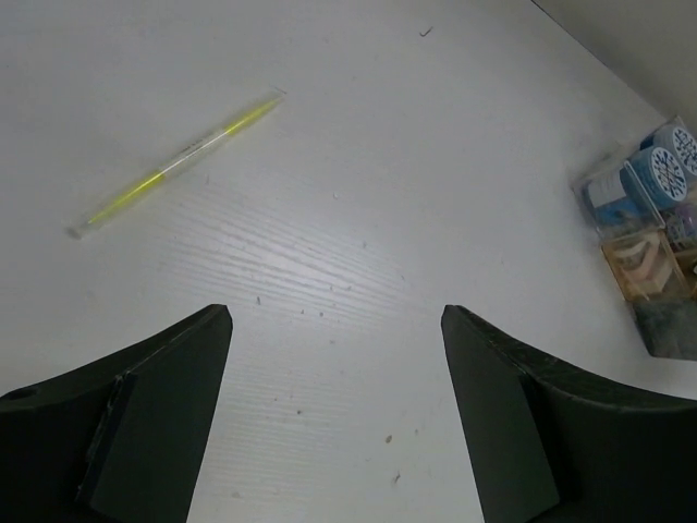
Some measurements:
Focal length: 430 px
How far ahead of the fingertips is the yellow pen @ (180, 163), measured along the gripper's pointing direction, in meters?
0.12 meters
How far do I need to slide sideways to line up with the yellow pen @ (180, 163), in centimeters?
left 9 centimeters
